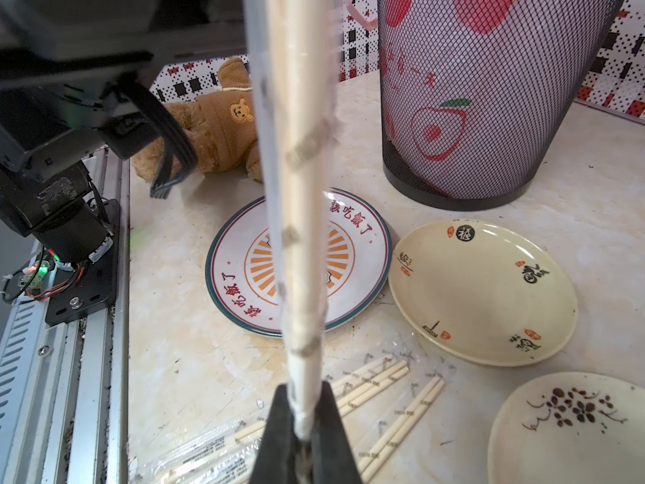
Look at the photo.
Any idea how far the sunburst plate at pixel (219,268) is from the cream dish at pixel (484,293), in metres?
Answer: 0.267 metres
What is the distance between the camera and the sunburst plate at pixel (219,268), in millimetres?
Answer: 329 millimetres
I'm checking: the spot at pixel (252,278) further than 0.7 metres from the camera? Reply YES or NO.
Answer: NO
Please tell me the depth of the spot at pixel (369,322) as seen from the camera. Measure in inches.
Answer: 11.5 inches
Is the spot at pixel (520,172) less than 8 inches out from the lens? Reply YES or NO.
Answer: NO
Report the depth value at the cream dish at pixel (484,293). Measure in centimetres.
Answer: 30.3 centimetres
